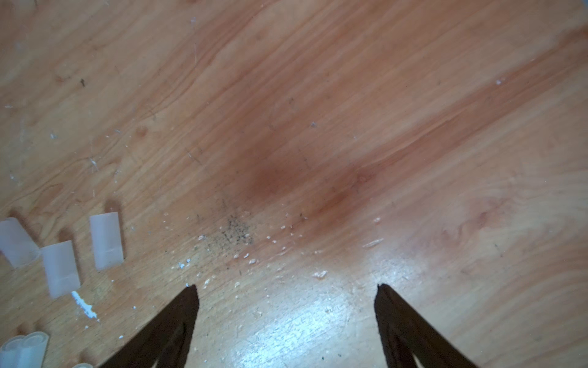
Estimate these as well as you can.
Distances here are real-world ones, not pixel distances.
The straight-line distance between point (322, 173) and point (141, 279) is 153 mm.
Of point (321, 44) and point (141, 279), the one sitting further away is point (141, 279).
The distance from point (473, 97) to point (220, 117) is 158 mm.
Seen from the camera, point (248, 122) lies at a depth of 141 mm.
